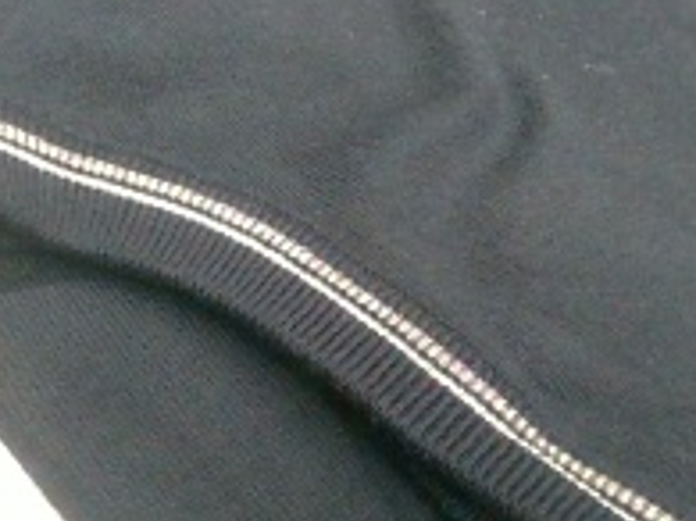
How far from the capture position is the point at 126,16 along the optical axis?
19.3 cm

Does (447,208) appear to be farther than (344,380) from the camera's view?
Yes

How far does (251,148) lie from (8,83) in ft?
0.177

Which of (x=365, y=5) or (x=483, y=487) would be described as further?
(x=365, y=5)

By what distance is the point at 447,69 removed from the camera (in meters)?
0.216

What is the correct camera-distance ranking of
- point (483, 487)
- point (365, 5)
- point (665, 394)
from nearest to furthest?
point (483, 487) < point (665, 394) < point (365, 5)

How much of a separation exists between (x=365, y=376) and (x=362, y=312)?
0.015 metres

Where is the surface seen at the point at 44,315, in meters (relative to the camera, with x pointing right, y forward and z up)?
(-0.058, 0.146, -0.011)

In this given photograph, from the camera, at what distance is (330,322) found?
0.147m

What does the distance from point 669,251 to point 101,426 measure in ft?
0.437

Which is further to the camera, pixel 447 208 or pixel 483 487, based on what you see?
pixel 447 208

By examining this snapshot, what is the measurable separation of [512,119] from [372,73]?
0.039m

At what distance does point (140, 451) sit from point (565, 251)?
103 mm

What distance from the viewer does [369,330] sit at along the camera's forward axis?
147 mm

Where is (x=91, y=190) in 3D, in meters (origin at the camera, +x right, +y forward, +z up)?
(-0.053, 0.159, 0.014)

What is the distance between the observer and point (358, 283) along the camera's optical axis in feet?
0.509

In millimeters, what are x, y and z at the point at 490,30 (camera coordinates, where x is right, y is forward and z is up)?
(42, 233, 69)

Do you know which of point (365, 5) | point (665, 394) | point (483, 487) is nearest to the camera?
point (483, 487)

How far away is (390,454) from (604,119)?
0.402 feet

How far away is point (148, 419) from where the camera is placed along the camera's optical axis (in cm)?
13.6

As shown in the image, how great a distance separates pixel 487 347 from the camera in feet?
0.502

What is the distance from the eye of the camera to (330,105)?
0.196 m

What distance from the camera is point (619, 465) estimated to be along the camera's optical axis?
14.2 centimetres
